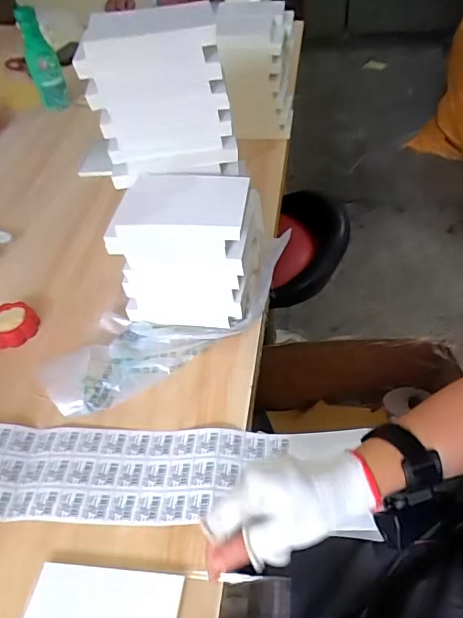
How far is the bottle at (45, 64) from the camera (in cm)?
108.9
